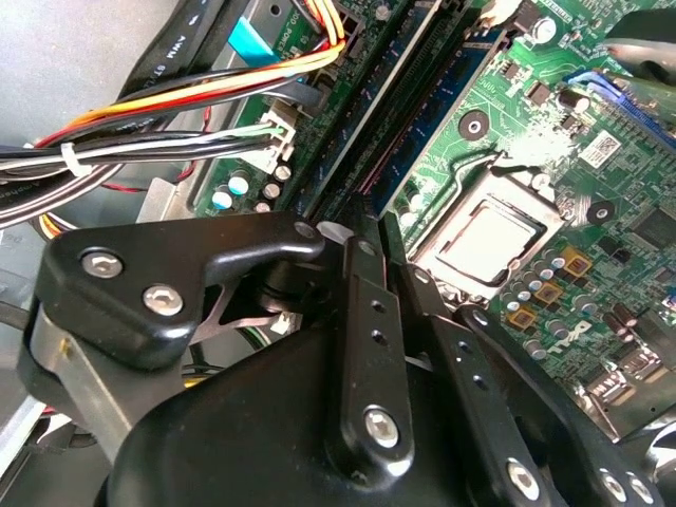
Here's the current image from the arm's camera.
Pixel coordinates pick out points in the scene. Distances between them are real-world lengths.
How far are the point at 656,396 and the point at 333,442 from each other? 24.4 centimeters
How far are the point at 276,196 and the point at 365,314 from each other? 8.7 centimeters
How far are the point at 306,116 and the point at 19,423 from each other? 12.8 centimeters
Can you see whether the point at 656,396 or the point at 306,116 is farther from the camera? the point at 656,396
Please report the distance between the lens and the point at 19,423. 11.3 centimeters
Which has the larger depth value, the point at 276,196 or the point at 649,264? the point at 649,264
